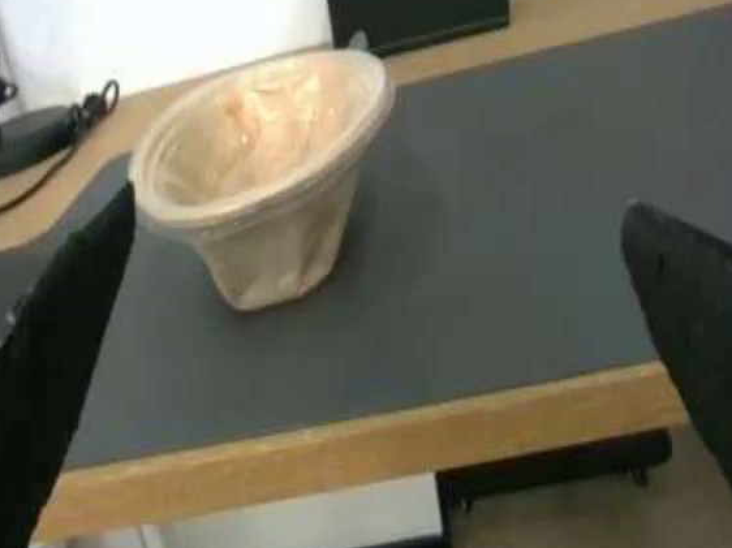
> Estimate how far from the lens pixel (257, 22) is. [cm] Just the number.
83.8
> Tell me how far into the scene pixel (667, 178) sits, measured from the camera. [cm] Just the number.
37.1
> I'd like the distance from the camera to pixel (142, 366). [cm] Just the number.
33.9
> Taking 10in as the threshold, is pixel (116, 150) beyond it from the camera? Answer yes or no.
Yes
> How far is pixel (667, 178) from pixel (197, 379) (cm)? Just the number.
27.5
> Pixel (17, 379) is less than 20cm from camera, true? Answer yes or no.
Yes
